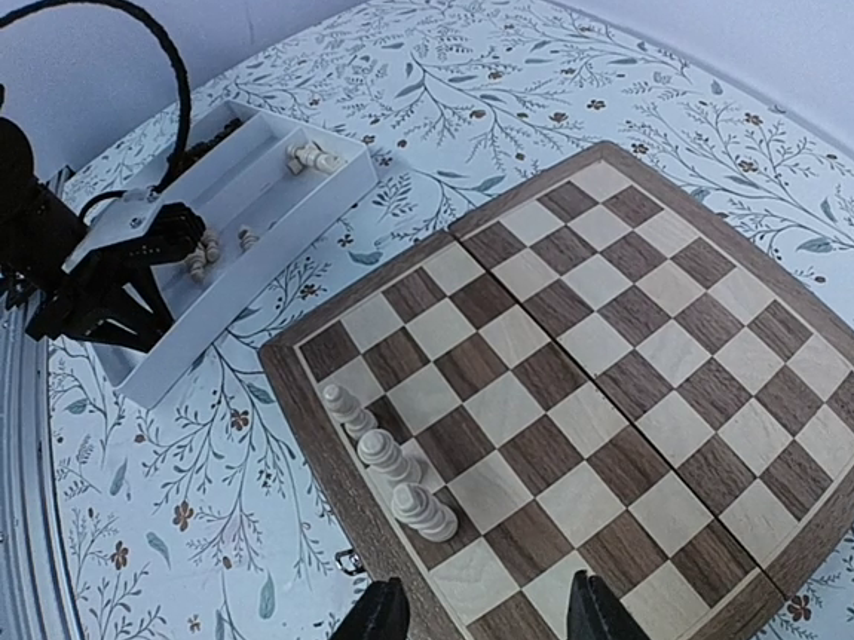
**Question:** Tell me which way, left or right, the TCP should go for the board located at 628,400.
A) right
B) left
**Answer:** A

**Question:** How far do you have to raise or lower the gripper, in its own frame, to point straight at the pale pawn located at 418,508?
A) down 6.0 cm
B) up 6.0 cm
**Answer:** A

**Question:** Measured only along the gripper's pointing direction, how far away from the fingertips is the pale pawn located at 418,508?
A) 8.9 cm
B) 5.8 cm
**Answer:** A

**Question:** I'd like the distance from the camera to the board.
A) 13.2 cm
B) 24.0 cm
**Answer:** B

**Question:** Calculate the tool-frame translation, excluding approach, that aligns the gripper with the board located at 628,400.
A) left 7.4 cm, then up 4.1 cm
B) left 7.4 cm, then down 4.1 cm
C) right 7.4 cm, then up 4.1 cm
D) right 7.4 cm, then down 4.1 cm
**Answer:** D

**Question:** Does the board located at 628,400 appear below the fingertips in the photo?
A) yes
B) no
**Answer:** B

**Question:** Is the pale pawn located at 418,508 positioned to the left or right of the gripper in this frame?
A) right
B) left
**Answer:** B

